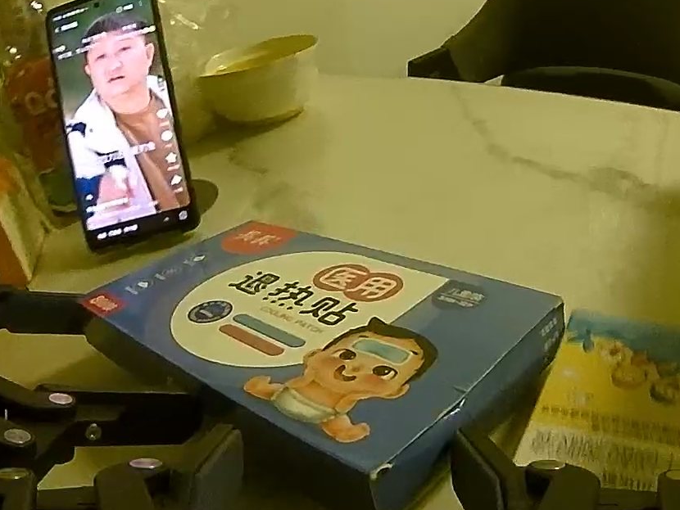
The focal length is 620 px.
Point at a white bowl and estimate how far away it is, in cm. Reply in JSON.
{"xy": [256, 75], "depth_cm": 46.6}
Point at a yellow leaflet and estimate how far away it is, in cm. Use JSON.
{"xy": [642, 390], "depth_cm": 17.1}
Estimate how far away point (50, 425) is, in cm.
15.2
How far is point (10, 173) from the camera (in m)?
0.373
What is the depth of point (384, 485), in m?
0.132
